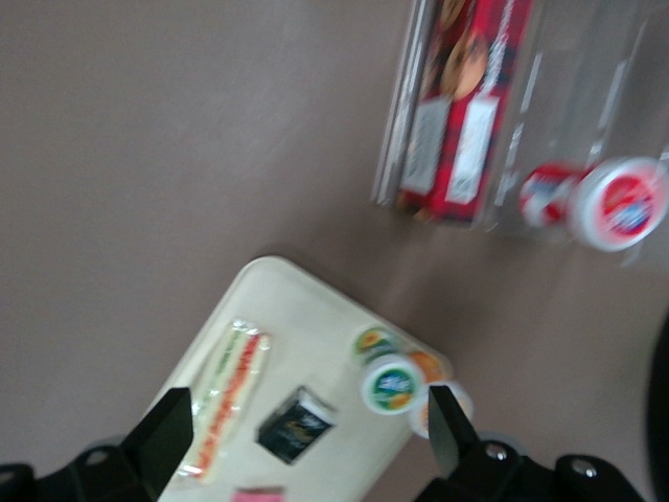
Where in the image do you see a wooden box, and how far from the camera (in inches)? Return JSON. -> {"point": null, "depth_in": null}
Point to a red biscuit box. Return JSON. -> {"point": [461, 116]}
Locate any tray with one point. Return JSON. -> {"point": [283, 314]}
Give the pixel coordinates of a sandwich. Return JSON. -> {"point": [225, 391]}
